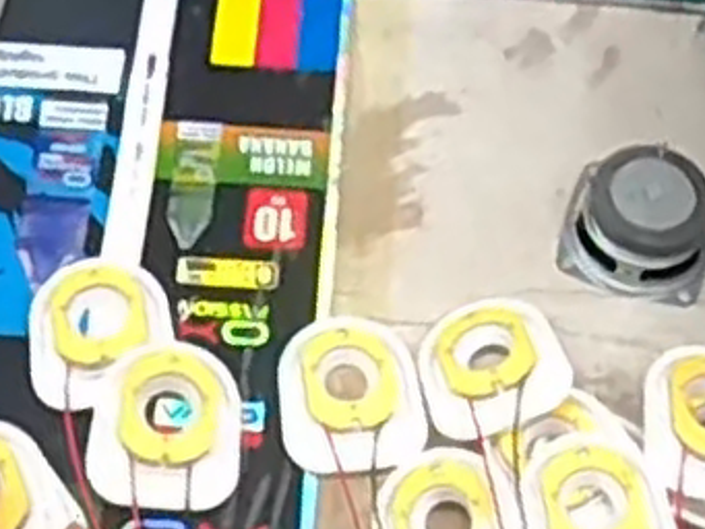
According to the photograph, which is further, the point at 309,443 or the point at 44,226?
the point at 44,226

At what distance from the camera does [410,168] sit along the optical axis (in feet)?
1.625

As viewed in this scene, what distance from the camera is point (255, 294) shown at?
1.527 feet

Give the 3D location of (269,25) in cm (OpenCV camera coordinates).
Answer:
(-3.4, -9.9, 52.3)

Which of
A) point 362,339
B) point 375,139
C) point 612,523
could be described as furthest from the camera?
point 375,139

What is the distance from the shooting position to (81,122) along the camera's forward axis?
1.634 feet

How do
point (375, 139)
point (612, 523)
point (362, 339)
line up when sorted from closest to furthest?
1. point (612, 523)
2. point (362, 339)
3. point (375, 139)

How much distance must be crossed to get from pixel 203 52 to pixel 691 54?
0.202 metres

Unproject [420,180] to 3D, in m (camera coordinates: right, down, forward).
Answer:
(0.027, -0.033, 0.493)

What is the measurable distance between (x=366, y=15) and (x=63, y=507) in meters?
0.243

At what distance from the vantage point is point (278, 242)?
47.7 cm

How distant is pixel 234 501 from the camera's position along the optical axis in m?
0.422

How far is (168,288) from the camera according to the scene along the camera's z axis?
1.522ft

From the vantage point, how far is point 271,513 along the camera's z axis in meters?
0.420

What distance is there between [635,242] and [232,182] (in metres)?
0.155

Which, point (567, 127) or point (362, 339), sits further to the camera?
point (567, 127)

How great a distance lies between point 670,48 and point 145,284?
238 mm

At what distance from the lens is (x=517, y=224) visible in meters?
0.484

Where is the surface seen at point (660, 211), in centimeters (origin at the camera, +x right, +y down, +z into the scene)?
(11.2, -1.9, 45.6)

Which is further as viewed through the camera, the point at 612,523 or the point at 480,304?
the point at 480,304

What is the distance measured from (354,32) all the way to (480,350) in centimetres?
15.5

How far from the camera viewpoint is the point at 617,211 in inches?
17.95

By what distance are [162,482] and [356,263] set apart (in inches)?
4.43
